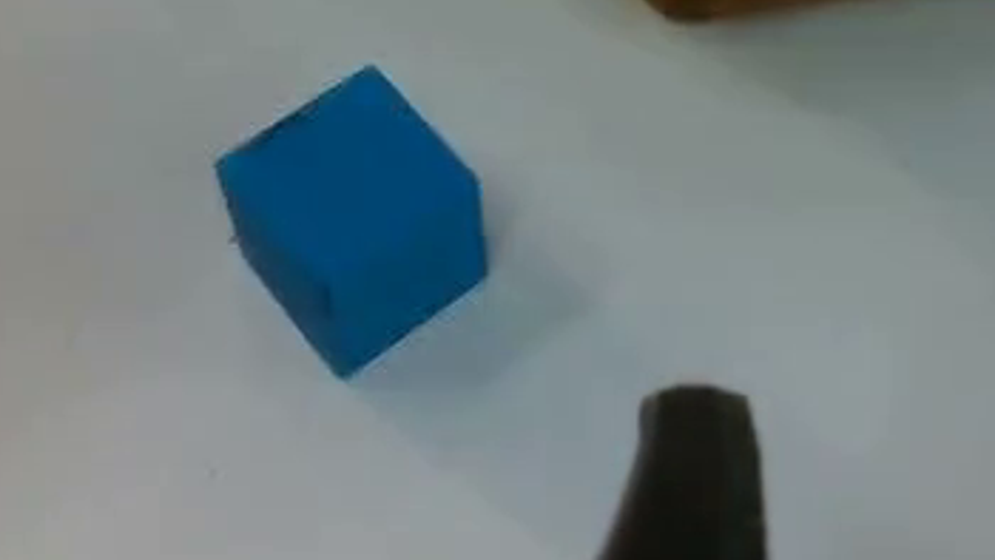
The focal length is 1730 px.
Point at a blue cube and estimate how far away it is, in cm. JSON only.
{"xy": [353, 206], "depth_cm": 42.9}
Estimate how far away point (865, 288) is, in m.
0.468
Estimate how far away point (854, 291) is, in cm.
46.8
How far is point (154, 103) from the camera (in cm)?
51.1
